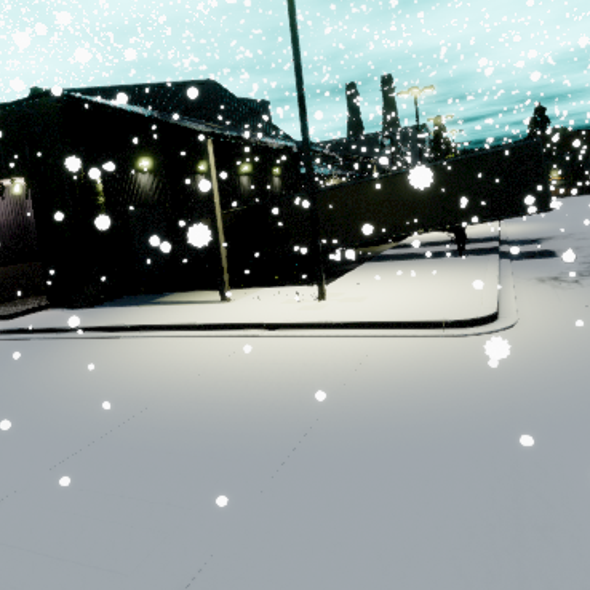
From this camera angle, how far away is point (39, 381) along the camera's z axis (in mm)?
10722

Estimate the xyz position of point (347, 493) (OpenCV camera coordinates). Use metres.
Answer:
(0.53, 2.07, 5.63)

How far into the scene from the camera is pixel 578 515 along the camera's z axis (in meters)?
4.99

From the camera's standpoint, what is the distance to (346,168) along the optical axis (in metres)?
62.8

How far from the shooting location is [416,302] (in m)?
13.5

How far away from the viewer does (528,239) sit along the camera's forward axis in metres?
27.6

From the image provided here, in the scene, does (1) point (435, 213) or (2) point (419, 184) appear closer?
(2) point (419, 184)

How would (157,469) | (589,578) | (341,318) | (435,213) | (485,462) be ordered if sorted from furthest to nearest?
(435,213) → (341,318) → (157,469) → (485,462) → (589,578)

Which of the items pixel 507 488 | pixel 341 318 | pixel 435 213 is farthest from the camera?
pixel 435 213

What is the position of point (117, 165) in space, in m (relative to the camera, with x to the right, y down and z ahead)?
(-7.35, -5.38, 20.28)

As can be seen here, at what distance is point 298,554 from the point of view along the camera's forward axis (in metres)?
4.73

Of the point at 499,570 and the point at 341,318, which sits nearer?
the point at 499,570

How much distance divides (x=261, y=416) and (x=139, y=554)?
316 centimetres

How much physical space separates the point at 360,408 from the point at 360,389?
81 cm

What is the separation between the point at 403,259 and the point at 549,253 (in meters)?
5.69

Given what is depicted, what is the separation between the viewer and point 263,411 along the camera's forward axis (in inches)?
316

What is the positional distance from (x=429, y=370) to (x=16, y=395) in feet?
25.9

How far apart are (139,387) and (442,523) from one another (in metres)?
6.36

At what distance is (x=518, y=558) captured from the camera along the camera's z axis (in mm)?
4494

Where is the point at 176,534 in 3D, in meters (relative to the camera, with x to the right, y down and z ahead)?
(-1.18, 2.35, 5.14)

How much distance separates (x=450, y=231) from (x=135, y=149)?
13.8 meters

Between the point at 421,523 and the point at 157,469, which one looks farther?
the point at 157,469

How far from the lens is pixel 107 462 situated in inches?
267
